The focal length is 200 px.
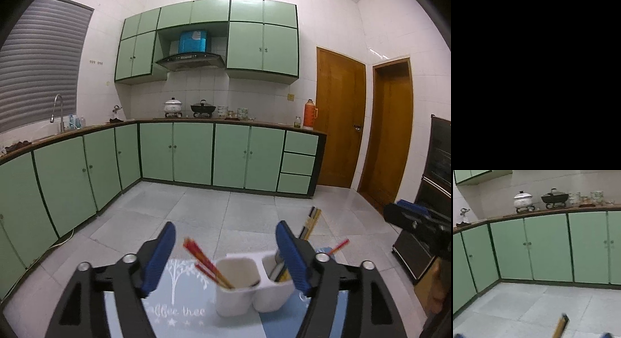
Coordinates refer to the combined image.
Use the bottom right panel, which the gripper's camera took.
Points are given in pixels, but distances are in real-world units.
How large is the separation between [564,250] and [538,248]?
0.915 feet

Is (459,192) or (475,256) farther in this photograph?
(459,192)

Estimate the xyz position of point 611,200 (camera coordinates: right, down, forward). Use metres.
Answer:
(0.828, -0.627, 2.018)

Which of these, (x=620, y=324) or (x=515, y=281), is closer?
(x=620, y=324)

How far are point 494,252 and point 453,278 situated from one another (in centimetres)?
68.8

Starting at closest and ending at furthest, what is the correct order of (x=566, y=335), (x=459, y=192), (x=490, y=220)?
(x=566, y=335) → (x=490, y=220) → (x=459, y=192)

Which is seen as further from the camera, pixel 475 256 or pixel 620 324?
pixel 475 256

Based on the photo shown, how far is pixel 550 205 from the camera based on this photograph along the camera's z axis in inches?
84.05

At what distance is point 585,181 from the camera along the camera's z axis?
82.29 inches

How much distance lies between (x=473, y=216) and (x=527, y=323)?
1860mm

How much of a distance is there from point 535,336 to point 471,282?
3.228ft

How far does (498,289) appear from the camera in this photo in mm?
2180

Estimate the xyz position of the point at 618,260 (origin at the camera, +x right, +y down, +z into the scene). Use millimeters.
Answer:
(742, 39, 1662)

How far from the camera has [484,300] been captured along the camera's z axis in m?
1.97

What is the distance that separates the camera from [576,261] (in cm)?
186.1

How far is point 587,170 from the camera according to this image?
2043 mm

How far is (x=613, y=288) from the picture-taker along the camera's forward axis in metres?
1.76

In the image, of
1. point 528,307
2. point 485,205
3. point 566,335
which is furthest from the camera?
point 485,205

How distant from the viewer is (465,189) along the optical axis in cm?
255.6

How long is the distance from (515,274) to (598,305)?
107.0 centimetres

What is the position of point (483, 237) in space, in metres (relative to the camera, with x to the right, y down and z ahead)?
(-0.602, -0.196, 2.133)

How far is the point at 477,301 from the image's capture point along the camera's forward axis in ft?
6.48

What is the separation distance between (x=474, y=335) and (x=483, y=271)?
0.86 meters
